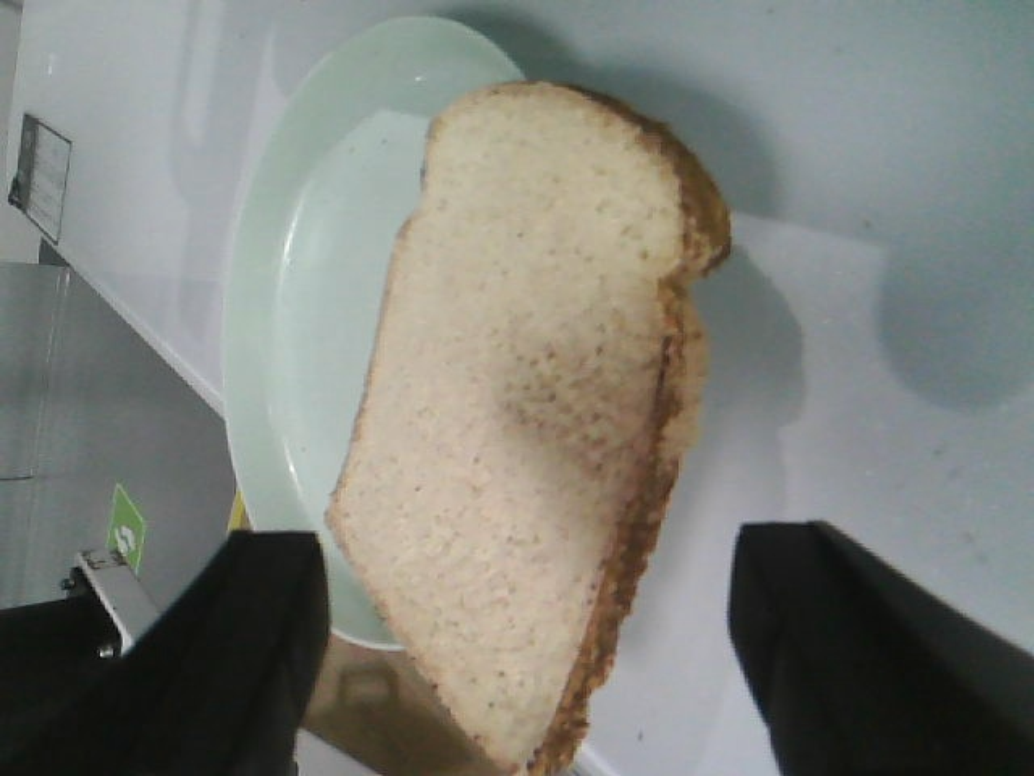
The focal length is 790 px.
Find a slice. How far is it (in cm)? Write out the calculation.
Position in the image: (525, 427)
Edges: (451, 713), (605, 98)
Size in pixels = sqrt((605 - 451)^2 + (713 - 98)^2) = 634 px
Actual size ≈ 13.8 cm
Depth = focal length * actual size / size in pixels = 790 * 13.8 / 634 = 17.2 cm
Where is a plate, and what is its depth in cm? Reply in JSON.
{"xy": [335, 185], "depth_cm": 28.6}
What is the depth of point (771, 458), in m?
0.173
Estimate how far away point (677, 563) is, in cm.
19.0
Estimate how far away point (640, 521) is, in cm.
15.3
